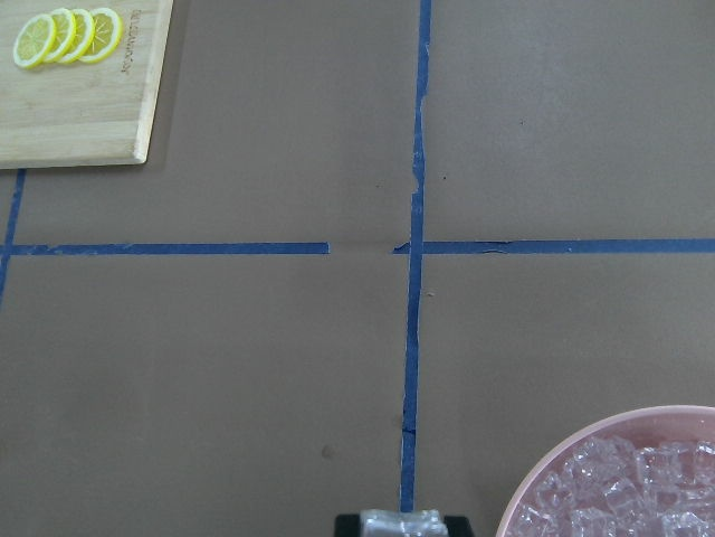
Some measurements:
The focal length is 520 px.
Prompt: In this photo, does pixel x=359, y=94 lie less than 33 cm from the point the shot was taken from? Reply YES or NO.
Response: NO

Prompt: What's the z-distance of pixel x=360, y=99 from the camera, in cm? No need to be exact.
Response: 45

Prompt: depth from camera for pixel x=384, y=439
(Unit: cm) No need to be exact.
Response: 38

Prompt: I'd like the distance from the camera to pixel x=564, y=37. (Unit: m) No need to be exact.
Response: 0.42

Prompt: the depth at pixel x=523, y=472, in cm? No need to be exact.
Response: 36

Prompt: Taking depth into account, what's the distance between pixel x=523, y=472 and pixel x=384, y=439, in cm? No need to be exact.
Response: 10

